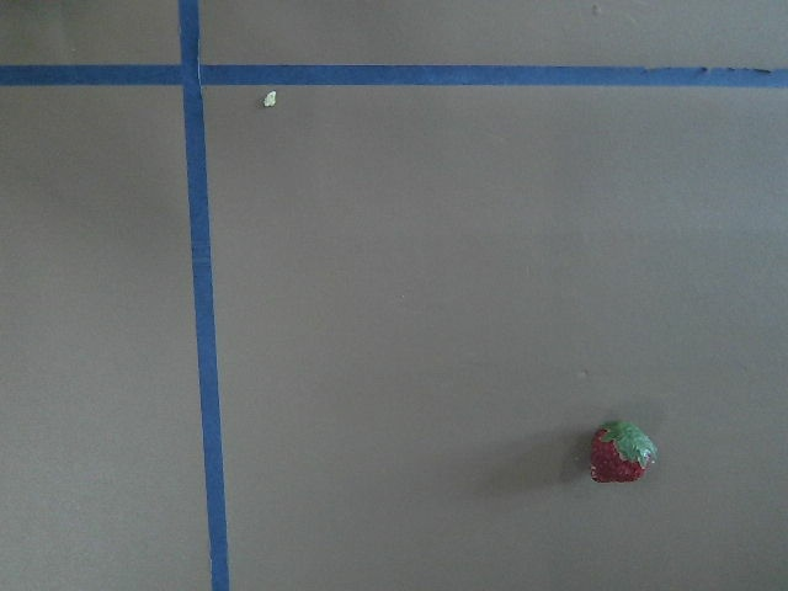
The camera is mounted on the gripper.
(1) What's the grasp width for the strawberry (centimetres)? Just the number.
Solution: 3.2
